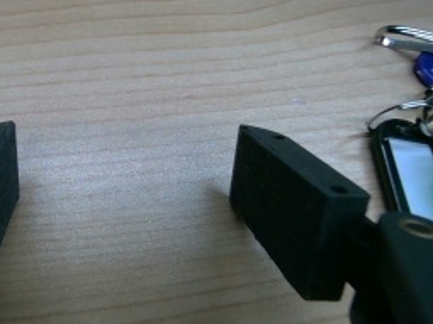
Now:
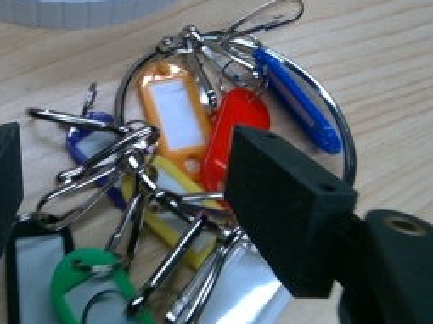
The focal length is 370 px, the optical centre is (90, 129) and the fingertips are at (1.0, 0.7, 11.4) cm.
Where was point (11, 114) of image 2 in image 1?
[349, 36]
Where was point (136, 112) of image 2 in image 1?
out of view
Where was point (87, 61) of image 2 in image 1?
[418, 7]
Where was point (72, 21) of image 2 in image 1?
out of view
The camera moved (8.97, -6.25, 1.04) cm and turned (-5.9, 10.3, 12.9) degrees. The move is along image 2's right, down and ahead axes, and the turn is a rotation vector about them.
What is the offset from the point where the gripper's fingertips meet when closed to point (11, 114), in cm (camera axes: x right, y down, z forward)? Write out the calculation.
In image 1: (349, 36)
Lens distortion: small
With the camera's turn undone = (349, 36) rotated by (5.9, -10.3, -12.9) degrees = (239, -40)
Parallax in x = 239 - 11 = 228 px
Pixels from centre = 239 - 90 = 149 px
Depth = (focal length · move right - pixels from centre · move ahead) / parallax = (370 · 8.97 - 149 · 1.04) / 228 = (3318.9 - 154.96) / 228 = 3163.94 / 228 = 13.9 cm
Right of the camera = (x - centre x) · depth / focal length = (11 - 90) · 13.9 / 370 = -3.0 cm
Down from the camera = (y - centre y) · depth / focal length = (114 - 129) · 13.9 / 370 = -0.6 cm
From the fingertips = (right, down, depth) - fingertips = (-3.0, -0.6, 13.9) - (1.0, 0.7, 11.4) = (-4.0, -1.3, 2.5) cm
Would the fingertips close on that exact spot? no
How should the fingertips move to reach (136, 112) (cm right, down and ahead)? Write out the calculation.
In image 1: out of view, so can't triangulate
Depth ≈ 14.2 cm
Right of the camera = (x - centre x) · depth / focal length = (136 - 90) · 14.2 / 370 = 1.8 cm
Down from the camera = (y - centre y) · depth / focal length = (112 - 129) · 14.2 / 370 = -0.7 cm
From the fingertips = (right, down, depth) - fingertips = (1.8, -0.7, 14.2) - (1.0, 0.7, 11.4) = (0.8, -1.4, 2.8) cm
Would the fingertips close on that exact spot? no
